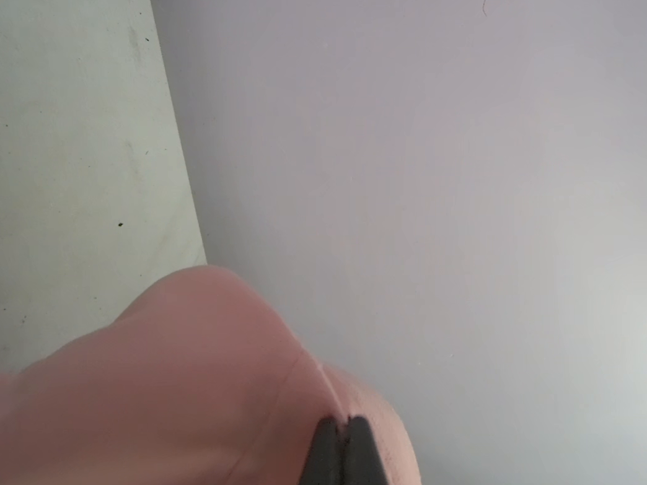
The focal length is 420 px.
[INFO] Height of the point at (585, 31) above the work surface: 49.5 cm
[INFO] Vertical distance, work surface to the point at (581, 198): 47.2 cm
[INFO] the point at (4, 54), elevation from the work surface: 0.0 cm
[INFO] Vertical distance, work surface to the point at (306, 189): 12.4 cm
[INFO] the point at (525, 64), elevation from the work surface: 42.1 cm
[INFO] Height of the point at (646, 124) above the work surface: 55.6 cm
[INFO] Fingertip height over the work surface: 21.1 cm
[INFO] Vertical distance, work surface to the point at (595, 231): 48.5 cm
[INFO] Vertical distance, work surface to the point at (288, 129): 11.4 cm
